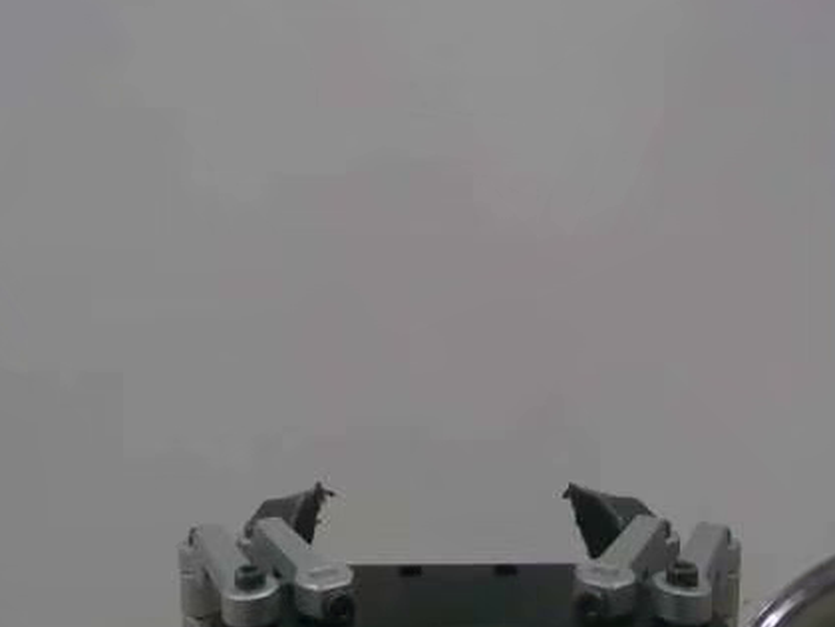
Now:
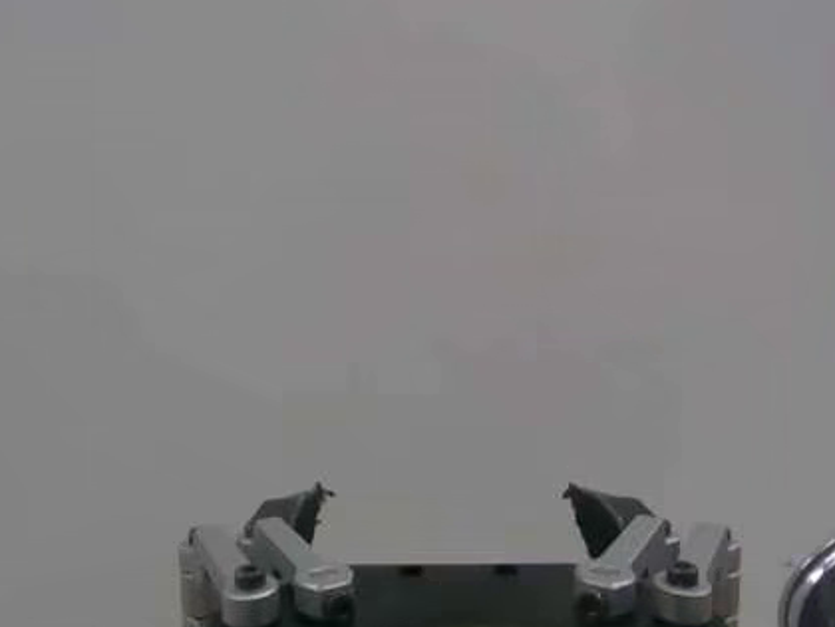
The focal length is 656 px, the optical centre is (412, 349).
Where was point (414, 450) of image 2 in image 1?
[385, 531]
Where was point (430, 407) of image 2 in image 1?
[397, 488]
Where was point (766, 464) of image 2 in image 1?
[715, 512]
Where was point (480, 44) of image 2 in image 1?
[418, 142]
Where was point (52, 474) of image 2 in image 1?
[32, 588]
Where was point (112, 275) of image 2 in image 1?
[79, 388]
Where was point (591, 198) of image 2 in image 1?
[533, 277]
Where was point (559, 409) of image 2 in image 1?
[519, 478]
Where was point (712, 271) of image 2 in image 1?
[650, 336]
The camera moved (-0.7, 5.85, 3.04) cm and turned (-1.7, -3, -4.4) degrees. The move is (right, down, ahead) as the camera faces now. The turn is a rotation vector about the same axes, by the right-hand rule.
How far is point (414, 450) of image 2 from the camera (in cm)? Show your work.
Same point in image 1: (385, 531)
Lens distortion: small
Without the rotation = (385, 531) rotated by (1.7, 3, 4.4) degrees = (406, 509)
Shift in y = 509 − 450 = 59 px
Pixels from centre = 509 − 349 = 160 px
Depth = (focal length × move down − pixels from centre × move ahead) ÷ shift = (656 × 5.85 − 160 × 3.04) ÷ 59 = (3837.6 − 486.4) ÷ 59 = 3351.2 ÷ 59 = 56.8 cm
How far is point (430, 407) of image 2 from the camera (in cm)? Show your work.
Same point in image 1: (397, 488)
Lens distortion: small
Without the rotation = (397, 488) rotated by (1.7, 3, 4.4) degrees = (421, 468)
Shift in y = 468 − 407 = 61 px
Pixels from centre = 468 − 349 = 119 px
Depth = (focal length × move down − pixels from centre × move ahead) ÷ shift = (656 × 5.85 − 119 × 3.04) ÷ 61 = (3837.6 − 361.76) ÷ 61 = 3475.84 ÷ 61 = 57.0 cm
